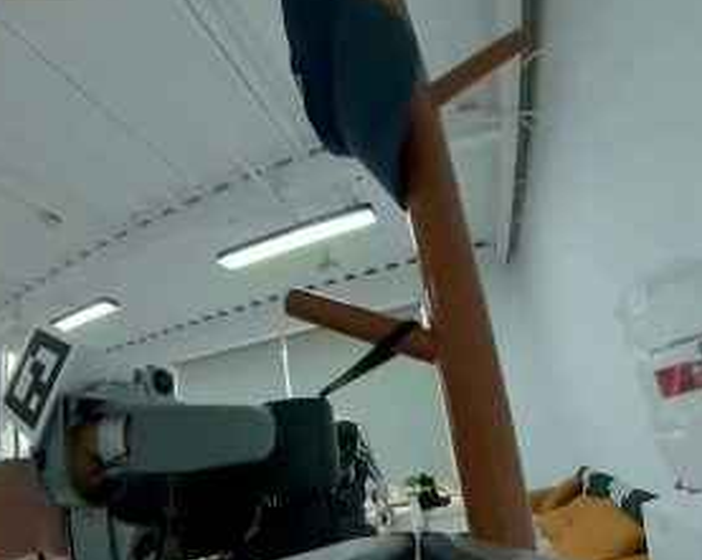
So how far away from us is the stand at (452, 252) in this picture? Answer in metres. The stand at (452, 252) sits about 0.19 m away.
Depth comparison between the umbrella at (297, 472) and the surface at (262, 51): which is farther? That would be the surface at (262, 51).
Ranking the surface at (485, 404) and the surface at (604, 487) by distance from the camera, which comes out farther? The surface at (604, 487) is the farther one.
Estimate how far from the lens the surface at (497, 125) is. Answer in metres. Looks like 2.16 m.
